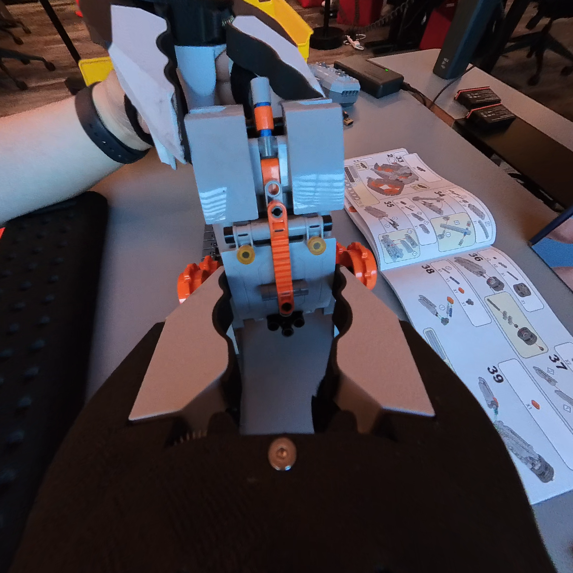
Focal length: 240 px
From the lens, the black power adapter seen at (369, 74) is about 42cm away.
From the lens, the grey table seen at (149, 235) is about 27cm away.
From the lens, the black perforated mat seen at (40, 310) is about 20cm away.
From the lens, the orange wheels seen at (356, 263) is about 15cm away.
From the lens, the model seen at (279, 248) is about 12cm away.
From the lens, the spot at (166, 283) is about 24cm away.
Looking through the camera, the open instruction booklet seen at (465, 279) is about 23cm away.
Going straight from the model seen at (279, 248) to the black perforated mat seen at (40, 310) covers 23cm.
